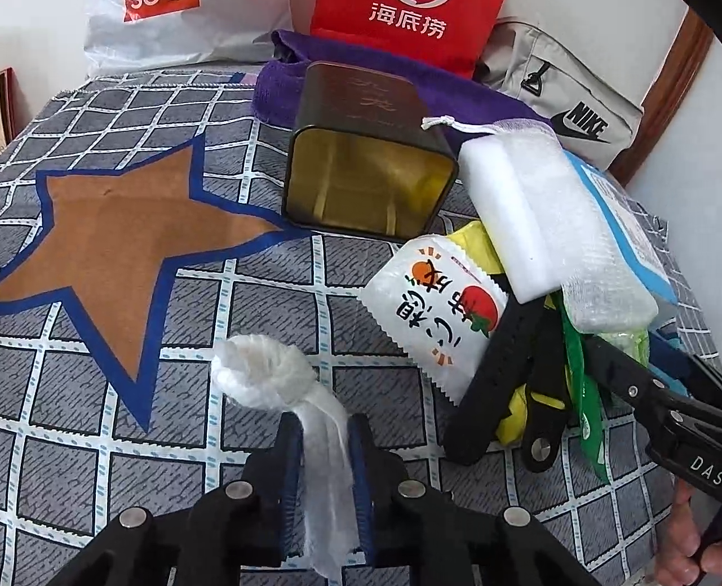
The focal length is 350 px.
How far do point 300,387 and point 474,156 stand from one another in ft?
0.425

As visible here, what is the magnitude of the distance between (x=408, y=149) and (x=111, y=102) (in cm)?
28.6

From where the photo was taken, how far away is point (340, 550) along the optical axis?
0.094 m

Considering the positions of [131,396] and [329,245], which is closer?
[131,396]

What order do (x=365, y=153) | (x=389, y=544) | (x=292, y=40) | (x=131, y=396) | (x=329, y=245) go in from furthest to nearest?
(x=292, y=40), (x=329, y=245), (x=365, y=153), (x=131, y=396), (x=389, y=544)

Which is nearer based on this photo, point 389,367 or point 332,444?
point 332,444

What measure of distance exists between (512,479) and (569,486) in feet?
0.143

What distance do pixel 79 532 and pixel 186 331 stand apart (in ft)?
0.307

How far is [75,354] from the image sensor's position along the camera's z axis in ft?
0.348

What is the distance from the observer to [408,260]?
152 millimetres

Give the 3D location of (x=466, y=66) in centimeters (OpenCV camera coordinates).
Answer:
(15.4, -31.8, 39.3)

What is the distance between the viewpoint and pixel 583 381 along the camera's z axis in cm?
14.1

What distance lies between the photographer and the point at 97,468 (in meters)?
0.086

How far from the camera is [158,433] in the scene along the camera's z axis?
0.334ft

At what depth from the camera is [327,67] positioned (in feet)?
0.645

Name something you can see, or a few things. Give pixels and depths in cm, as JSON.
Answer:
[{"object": "open dark tin", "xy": [368, 159], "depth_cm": 15.3}, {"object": "brown star", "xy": [103, 243], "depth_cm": 14.0}, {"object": "checked tablecloth", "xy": [47, 429], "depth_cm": 8.5}, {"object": "knotted white cloth", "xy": [272, 373], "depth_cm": 11.7}]

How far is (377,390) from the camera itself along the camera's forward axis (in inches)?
5.36

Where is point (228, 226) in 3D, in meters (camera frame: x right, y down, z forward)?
(-0.067, -0.036, 0.169)
